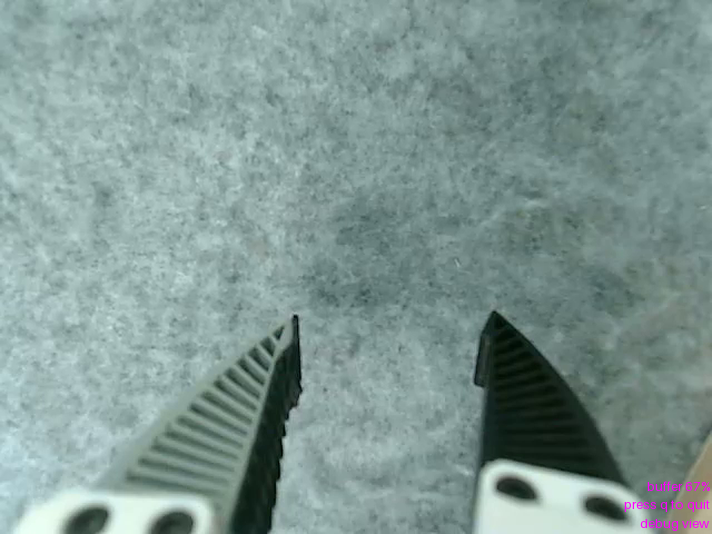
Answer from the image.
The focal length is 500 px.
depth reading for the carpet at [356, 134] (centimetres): 12.4
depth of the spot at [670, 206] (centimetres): 13.5
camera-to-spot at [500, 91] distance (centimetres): 12.5
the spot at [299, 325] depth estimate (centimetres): 13.8
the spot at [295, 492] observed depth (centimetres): 15.1
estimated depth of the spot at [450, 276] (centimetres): 13.6
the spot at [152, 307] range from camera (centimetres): 13.4
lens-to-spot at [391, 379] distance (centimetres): 14.4
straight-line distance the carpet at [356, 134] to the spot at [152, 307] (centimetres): 7.1
